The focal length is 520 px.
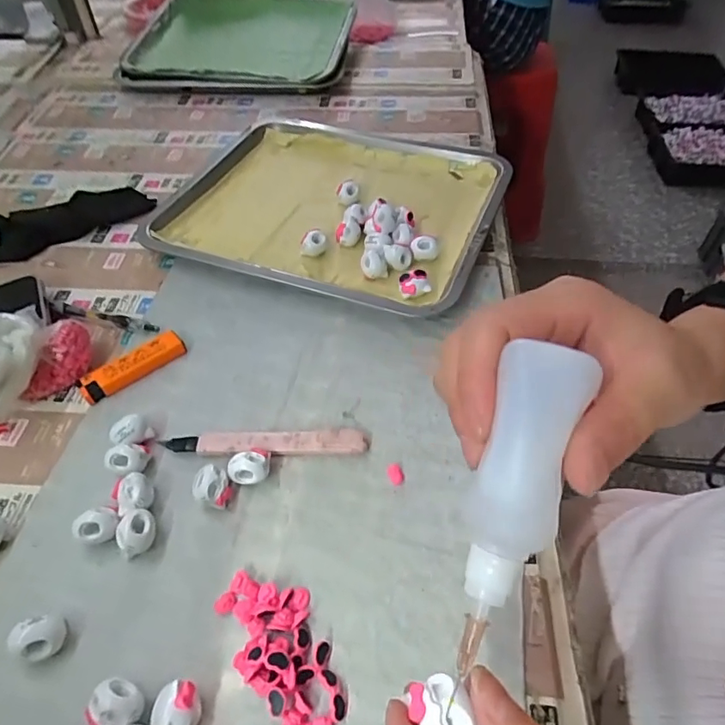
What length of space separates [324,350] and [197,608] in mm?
205

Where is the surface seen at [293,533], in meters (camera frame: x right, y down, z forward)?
(-0.042, 0.104, 0.314)

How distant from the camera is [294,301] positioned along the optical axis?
1.502ft

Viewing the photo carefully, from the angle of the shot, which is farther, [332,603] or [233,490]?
[233,490]

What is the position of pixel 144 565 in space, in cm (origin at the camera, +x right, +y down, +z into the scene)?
(-12.9, 12.0, 30.7)

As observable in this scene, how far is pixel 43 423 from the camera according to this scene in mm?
380

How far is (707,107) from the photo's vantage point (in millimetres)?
2282

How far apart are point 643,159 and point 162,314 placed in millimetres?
2441

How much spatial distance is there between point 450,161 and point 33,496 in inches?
19.91

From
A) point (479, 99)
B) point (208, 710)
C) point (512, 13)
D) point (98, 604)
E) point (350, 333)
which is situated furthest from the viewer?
point (512, 13)

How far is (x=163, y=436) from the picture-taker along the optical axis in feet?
1.191

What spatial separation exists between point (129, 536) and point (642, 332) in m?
0.283

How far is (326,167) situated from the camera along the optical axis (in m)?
0.599

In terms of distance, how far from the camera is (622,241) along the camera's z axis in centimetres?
181.1

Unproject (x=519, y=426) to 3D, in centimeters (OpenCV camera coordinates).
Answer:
(4.5, 1.8, 15.0)

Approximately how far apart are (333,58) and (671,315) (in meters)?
0.640

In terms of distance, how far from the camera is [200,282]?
0.480 m

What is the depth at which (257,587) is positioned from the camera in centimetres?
29.0

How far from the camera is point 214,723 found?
255 millimetres

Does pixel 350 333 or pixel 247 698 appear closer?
pixel 247 698

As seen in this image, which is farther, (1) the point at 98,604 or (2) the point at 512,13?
(2) the point at 512,13

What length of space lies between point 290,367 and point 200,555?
152mm

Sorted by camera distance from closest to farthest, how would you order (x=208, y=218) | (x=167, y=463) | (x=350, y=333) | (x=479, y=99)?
(x=167, y=463)
(x=350, y=333)
(x=208, y=218)
(x=479, y=99)
